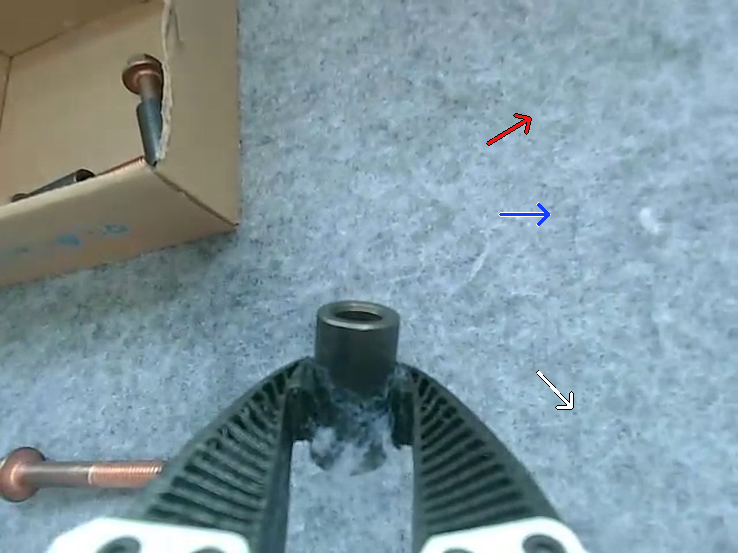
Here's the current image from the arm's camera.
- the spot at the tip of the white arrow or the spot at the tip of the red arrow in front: the spot at the tip of the white arrow
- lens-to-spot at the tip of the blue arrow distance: 17.1 cm
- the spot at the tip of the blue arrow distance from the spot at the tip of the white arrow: 6.1 cm
